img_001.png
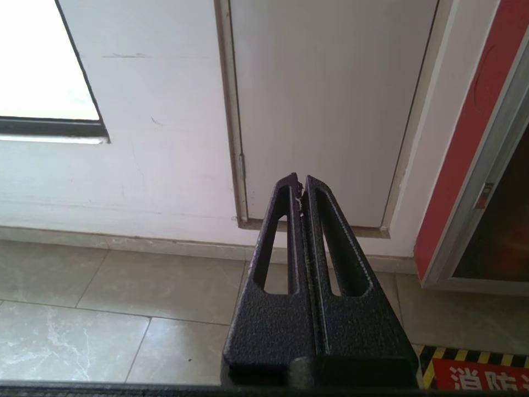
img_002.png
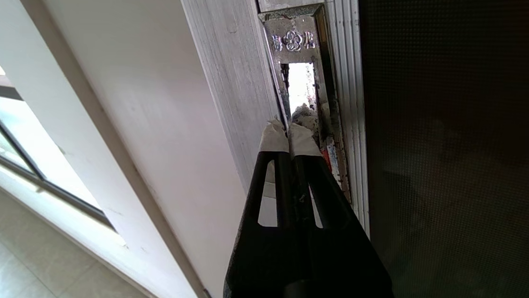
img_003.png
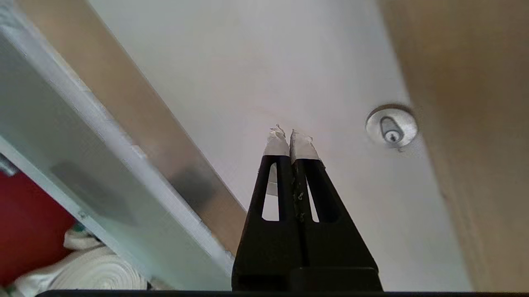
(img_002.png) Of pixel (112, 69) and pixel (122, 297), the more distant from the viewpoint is pixel (122, 297).
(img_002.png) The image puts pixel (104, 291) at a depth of 70.8 in.
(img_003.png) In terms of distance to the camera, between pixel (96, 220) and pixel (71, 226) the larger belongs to pixel (71, 226).
